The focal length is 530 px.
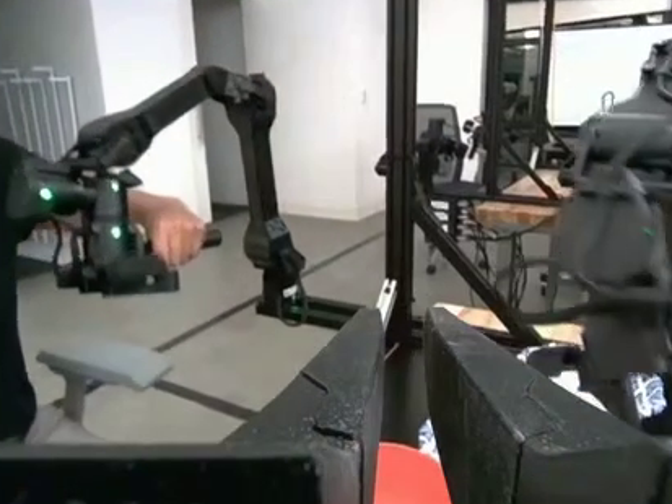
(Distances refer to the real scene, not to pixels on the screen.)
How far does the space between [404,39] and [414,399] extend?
0.411 meters

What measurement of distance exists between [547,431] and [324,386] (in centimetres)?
2.9

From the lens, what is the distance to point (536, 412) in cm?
6.4

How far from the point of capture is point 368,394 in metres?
0.070

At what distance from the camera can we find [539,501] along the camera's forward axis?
53 mm

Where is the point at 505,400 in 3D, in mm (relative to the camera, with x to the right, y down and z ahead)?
(22, 19, 67)

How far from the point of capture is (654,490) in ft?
0.119

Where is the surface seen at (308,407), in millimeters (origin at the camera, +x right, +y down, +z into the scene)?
(-3, 19, 66)

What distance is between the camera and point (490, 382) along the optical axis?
72mm

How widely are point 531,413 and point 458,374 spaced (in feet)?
0.057

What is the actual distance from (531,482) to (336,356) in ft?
0.113

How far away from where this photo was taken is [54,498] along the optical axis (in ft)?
0.124

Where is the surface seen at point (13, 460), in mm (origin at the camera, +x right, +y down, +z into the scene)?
(-22, 14, 37)

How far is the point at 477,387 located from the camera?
0.072 m

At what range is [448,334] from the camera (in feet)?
0.298

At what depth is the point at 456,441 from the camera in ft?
0.268
